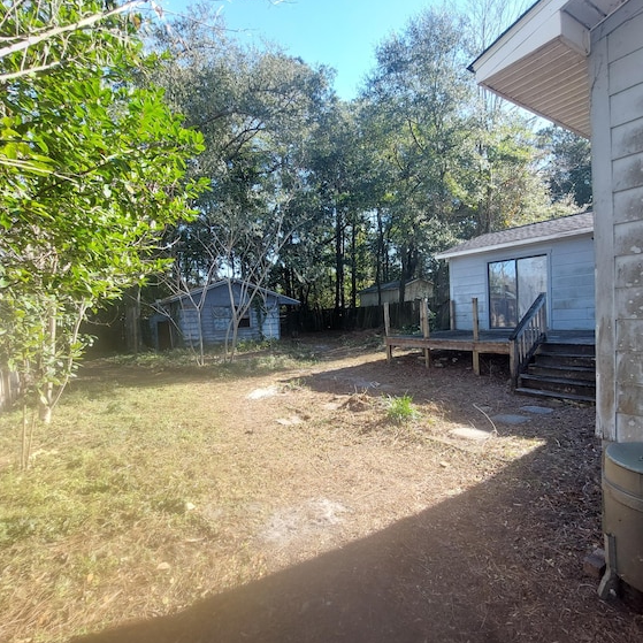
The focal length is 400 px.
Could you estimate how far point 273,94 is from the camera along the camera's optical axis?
47.5 ft

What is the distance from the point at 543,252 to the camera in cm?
937

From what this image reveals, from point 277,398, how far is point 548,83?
6.37 m

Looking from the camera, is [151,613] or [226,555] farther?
[226,555]

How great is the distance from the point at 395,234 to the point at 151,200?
1919 cm

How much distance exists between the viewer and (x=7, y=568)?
2516mm

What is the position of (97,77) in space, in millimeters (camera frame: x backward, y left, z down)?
(-2766, 1483, -1614)

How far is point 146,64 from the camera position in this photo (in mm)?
3283

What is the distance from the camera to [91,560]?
2.59 meters

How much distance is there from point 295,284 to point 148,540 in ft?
79.4

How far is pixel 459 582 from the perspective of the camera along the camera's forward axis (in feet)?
7.24

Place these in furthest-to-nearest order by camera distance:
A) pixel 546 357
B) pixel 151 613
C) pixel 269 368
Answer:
pixel 269 368 → pixel 546 357 → pixel 151 613

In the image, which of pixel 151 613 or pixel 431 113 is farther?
pixel 431 113

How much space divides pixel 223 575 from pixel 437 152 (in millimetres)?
16855

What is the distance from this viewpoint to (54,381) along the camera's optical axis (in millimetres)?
4511

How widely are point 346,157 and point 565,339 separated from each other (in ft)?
45.1

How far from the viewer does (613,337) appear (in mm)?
2473

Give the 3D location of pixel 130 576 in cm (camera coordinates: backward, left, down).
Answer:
(-244, 117, 158)

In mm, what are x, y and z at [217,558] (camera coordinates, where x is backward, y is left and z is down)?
(-2616, 686, 1582)

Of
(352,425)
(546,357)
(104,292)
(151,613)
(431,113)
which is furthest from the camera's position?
(431,113)

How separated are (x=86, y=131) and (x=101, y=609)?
8.72 ft

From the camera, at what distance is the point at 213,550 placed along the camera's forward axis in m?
2.71

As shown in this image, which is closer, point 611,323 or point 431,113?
point 611,323
